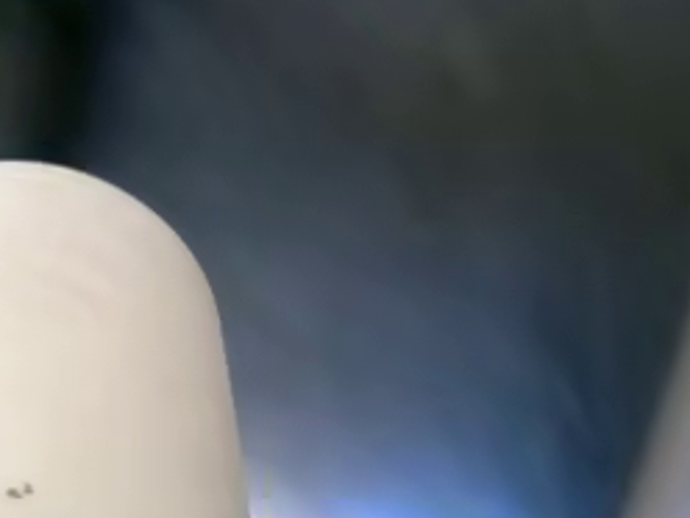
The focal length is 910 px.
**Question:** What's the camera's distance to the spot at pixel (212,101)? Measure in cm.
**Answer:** 32.0 centimetres

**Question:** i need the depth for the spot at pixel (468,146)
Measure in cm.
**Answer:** 30.4 centimetres

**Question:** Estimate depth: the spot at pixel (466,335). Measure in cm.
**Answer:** 30.4 centimetres

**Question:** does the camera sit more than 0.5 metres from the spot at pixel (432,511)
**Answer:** No

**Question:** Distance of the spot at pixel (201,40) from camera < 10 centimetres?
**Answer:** No

